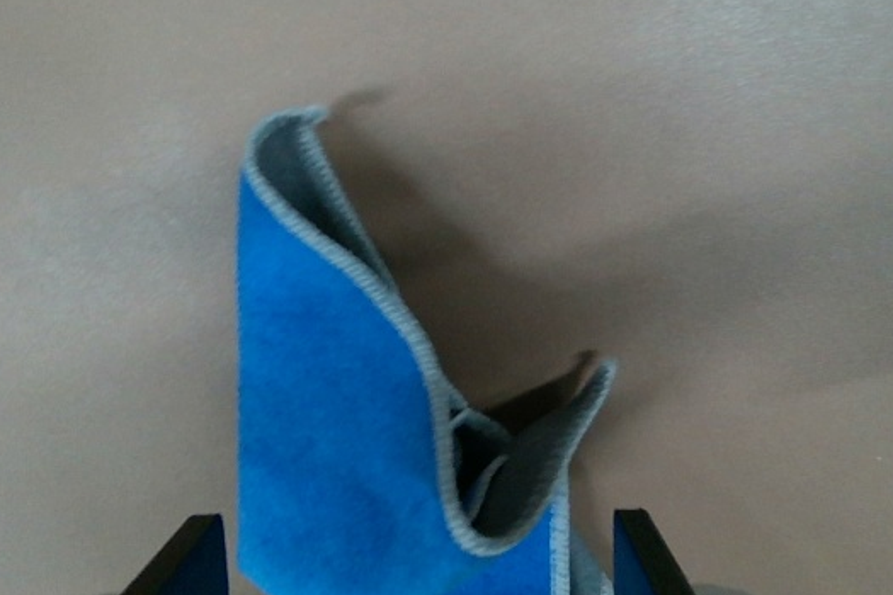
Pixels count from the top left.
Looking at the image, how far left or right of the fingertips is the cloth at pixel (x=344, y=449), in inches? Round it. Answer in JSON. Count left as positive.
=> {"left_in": 1}
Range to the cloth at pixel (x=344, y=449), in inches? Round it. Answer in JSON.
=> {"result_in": 8}
